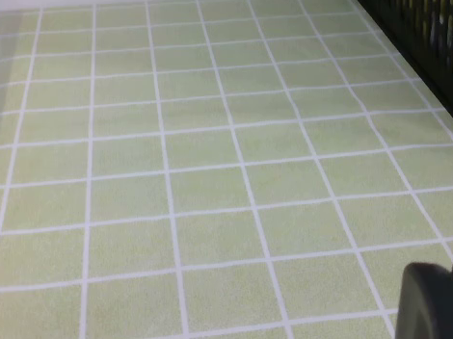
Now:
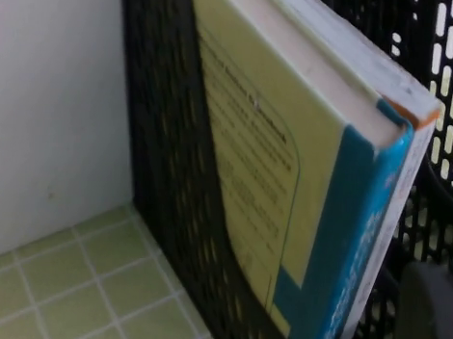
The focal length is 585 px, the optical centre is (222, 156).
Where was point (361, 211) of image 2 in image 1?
out of view
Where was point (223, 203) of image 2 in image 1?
out of view
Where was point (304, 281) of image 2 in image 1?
out of view
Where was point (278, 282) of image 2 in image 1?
out of view
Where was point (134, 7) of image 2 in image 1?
out of view
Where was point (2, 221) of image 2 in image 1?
out of view
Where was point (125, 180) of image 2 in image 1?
out of view
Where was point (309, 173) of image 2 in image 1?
out of view
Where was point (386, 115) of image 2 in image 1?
out of view
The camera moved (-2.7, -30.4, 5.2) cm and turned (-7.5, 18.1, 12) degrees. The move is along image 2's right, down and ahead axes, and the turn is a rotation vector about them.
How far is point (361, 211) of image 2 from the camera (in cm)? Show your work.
Match in image 1: out of view, so can't triangulate
Estimated depth ≈ 22.3 cm
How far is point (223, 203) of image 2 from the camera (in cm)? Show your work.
Match in image 1: out of view, so can't triangulate
Estimated depth ≈ 35.0 cm
